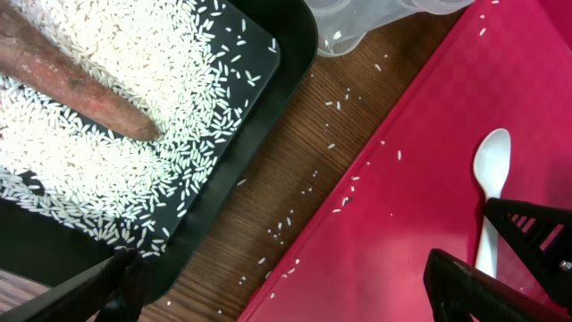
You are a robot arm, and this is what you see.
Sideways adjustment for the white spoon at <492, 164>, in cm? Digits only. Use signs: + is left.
-17.9
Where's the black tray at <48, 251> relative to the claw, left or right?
left
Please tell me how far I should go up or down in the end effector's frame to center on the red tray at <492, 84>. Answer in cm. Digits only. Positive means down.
-2.5
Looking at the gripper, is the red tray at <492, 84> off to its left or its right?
right
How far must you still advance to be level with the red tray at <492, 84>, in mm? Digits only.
174
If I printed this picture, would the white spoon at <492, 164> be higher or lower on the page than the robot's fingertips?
higher
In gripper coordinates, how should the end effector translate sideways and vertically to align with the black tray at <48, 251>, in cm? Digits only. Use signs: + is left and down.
[12.7, 3.9]
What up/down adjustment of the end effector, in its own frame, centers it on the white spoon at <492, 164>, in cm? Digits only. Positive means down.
4.0
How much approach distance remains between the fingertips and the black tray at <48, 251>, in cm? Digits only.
4.6
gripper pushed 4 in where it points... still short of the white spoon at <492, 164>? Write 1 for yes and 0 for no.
1
